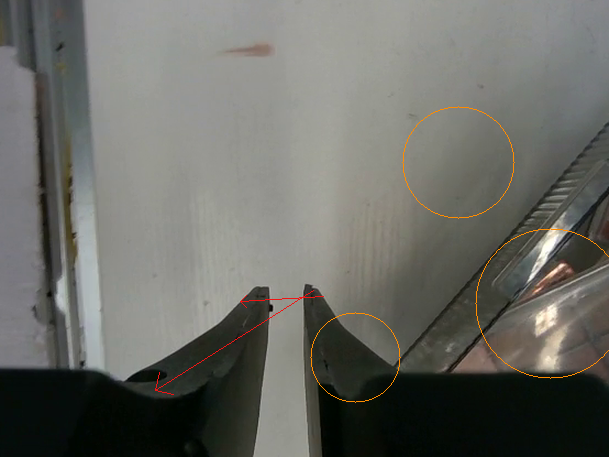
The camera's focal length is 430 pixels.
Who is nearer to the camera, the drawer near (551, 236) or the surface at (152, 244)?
The drawer near (551, 236).
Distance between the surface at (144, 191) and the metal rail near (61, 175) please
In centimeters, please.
6.2 cm.
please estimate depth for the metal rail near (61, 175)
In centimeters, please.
28.8 cm.
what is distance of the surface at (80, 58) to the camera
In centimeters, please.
28.0 cm.
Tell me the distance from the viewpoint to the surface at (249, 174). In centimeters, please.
27.4 cm.
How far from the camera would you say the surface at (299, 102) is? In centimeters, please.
27.1 cm.
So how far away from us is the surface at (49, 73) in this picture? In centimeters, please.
28.5 cm.
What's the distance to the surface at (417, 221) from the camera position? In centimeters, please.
27.3 cm.
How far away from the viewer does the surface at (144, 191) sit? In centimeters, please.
27.7 cm.
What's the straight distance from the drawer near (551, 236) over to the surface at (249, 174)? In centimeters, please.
17.3 cm.
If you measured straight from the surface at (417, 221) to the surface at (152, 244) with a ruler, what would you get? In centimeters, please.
17.1 cm.
